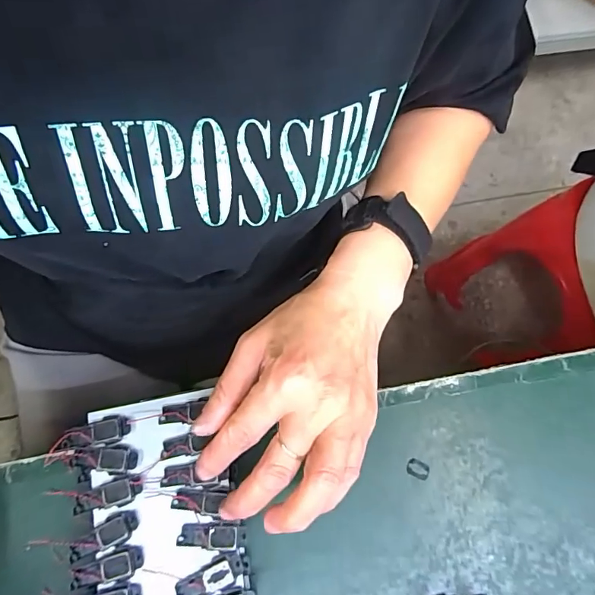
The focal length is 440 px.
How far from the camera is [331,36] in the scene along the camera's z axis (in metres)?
0.185

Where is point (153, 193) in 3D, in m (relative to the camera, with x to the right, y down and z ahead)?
(-0.073, -0.053, 0.220)

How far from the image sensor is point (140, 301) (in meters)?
0.368

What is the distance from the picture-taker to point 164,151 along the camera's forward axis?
0.206 m

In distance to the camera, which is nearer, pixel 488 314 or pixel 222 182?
pixel 222 182

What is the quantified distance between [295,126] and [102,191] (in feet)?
0.325

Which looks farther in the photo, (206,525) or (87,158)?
(206,525)

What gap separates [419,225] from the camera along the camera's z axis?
0.297m

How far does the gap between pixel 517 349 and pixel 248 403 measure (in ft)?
3.260

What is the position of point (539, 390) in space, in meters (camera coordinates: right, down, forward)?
(0.172, 0.066, 0.317)

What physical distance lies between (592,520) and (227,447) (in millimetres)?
242

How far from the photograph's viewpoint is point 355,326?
10.47 inches

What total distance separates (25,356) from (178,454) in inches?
9.53

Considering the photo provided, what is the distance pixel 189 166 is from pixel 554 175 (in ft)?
4.211

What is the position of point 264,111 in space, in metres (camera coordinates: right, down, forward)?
(-0.015, -0.086, 0.201)

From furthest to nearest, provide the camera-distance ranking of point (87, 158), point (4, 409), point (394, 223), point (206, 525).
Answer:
1. point (4, 409)
2. point (394, 223)
3. point (206, 525)
4. point (87, 158)

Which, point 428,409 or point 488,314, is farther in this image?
point 488,314

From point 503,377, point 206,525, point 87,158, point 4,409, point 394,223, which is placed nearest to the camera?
point 87,158

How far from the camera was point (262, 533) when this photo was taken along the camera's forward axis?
276mm

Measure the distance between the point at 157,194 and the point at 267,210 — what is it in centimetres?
5.8

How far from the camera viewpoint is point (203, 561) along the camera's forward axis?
254mm

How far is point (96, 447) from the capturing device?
0.266 metres

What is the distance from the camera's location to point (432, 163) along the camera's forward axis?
12.76 inches
